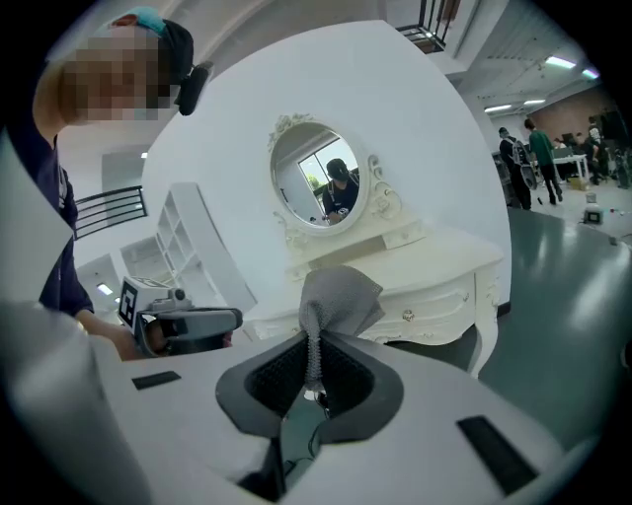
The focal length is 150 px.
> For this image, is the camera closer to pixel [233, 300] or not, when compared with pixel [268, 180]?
no
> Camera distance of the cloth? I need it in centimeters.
11.5 cm
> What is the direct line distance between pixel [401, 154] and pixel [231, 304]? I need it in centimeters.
145.3 cm
